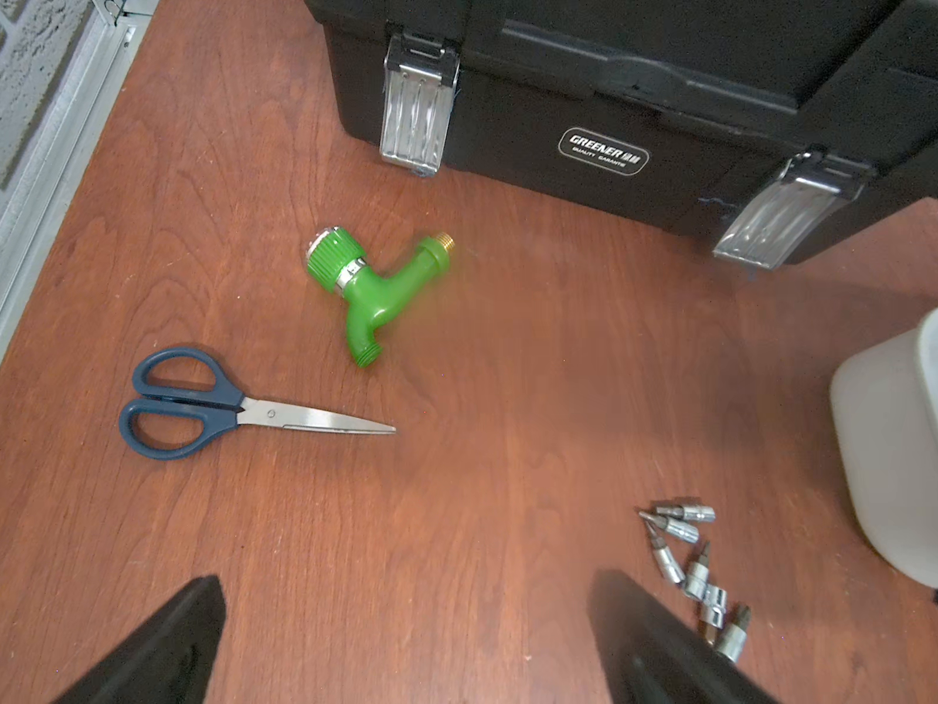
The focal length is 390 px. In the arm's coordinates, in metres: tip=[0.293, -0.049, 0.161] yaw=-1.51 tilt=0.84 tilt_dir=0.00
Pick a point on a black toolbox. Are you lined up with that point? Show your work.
Black toolbox: pixel (618, 91)
Spot straight below the gripper: (393, 552)
Gap right in the image ~ 0.124 m
Gap up in the image ~ 0.232 m
Image right, in the arm's axes = (cos(yaw), sin(yaw)) = (cos(-1.51), sin(-1.51)) = (0.061, -0.998)
Image up, in the arm's axes = (-sin(yaw), cos(yaw)) = (0.998, 0.061)
Move = gap right * image right + gap up * image up = 0.124 * (0.061, -0.998) + 0.232 * (0.998, 0.061) = (0.239, -0.110) m
New position = tip + move = (0.293, -0.049) + (0.239, -0.110) = (0.532, -0.159) m
Length of the move = sqrt(0.239**2 + (-0.110)**2) = 0.263 m
Lined up (within 0.02 m)? 0.263 >= 0.02, so no
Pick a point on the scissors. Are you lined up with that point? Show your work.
Scissors: pixel (221, 413)
Spot straight below the gripper: (393, 552)
Gap right in the image ~ -0.108 m
Gap up in the image ~ 0.074 m
Image right, in the arm's axes = (cos(yaw), sin(yaw)) = (cos(-1.51), sin(-1.51)) = (0.061, -0.998)
Image up, in the arm's axes = (-sin(yaw), cos(yaw)) = (0.998, 0.061)
Move = gap right * image right + gap up * image up = -0.108 * (0.061, -0.998) + 0.074 * (0.998, 0.061) = (0.067, 0.112) m
New position = tip + move = (0.293, -0.049) + (0.067, 0.112) = (0.360, 0.063) m
Length of the move = sqrt(0.067**2 + 0.112**2) = 0.131 m
Lined up (within 0.02 m)? 0.131 >= 0.02, so no
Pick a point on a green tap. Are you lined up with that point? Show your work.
Green tap: pixel (373, 286)
Spot straight below the gripper: (393, 552)
Gap right in the image ~ -0.016 m
Gap up in the image ~ 0.151 m
Image right, in the arm's axes = (cos(yaw), sin(yaw)) = (cos(-1.51), sin(-1.51)) = (0.061, -0.998)
Image up, in the arm's axes = (-sin(yaw), cos(yaw)) = (0.998, 0.061)
Move = gap right * image right + gap up * image up = -0.016 * (0.061, -0.998) + 0.151 * (0.998, 0.061) = (0.150, 0.025) m
New position = tip + move = (0.293, -0.049) + (0.150, 0.025) = (0.443, -0.024) m
Length of the move = sqrt(0.150**2 + 0.025**2) = 0.152 m
Lined up (within 0.02 m)? 0.152 >= 0.02, so no
